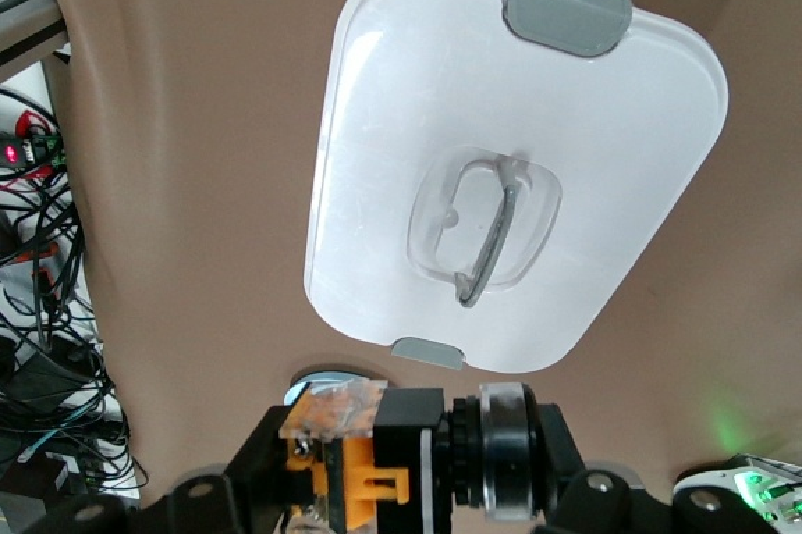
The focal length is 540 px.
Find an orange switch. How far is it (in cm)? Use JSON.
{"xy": [365, 466], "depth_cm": 13.3}
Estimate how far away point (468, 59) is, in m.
0.30
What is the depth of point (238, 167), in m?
0.56
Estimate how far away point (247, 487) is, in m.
0.12
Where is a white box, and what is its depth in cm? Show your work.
Position in the image: (391, 171)
Endpoints: (323, 112), (660, 224)
Apparent size = √((660 - 323)² + (224 - 112)²) = 355 px
Physical size ≈ 23.6 cm
Depth = focal length × physical size / apparent size = 540 × 23.6 / 355 = 35.9 cm
